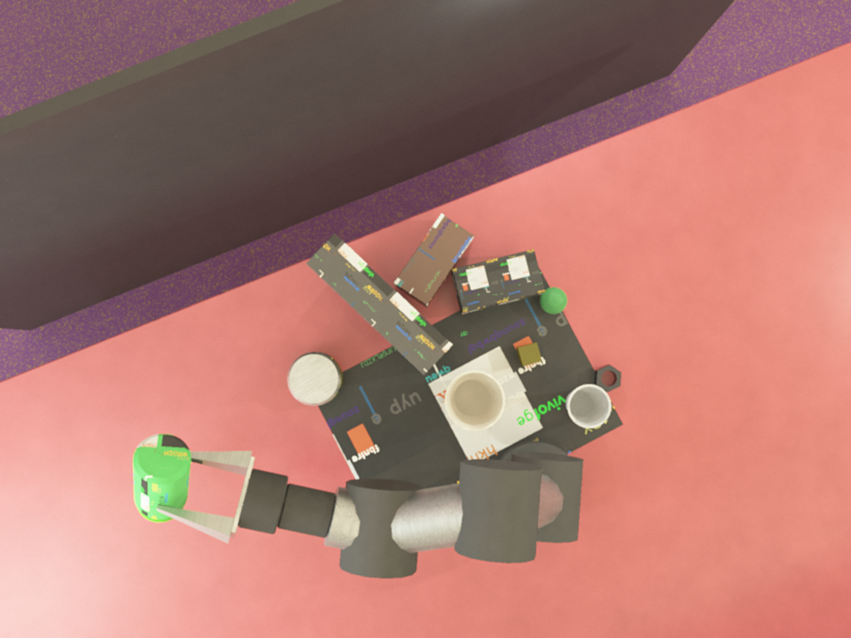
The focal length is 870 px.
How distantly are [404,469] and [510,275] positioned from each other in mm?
355

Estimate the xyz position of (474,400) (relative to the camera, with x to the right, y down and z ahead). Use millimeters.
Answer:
(79, 130, 1398)

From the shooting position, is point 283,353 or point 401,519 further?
point 283,353

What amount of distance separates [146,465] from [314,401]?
1.097ft

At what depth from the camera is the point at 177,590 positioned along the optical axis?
1.389 m

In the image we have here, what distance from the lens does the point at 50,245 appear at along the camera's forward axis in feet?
5.162

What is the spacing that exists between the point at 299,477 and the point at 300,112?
588 millimetres

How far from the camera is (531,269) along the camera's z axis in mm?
1337

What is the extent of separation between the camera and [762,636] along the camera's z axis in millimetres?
1385

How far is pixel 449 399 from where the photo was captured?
134.4 centimetres

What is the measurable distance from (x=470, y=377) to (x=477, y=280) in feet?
0.498

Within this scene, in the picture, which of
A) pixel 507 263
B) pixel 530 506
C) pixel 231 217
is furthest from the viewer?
pixel 231 217

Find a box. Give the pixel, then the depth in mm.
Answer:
(433, 260), 1343 mm

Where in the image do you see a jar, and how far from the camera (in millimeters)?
[160, 475], 1083 millimeters

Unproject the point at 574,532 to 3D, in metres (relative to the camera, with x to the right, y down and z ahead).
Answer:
(0.214, 0.307, 1.246)

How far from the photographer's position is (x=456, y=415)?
1.351m

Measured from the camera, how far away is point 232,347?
140.6 centimetres

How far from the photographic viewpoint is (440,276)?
134.1 cm

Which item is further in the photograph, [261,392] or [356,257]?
[261,392]
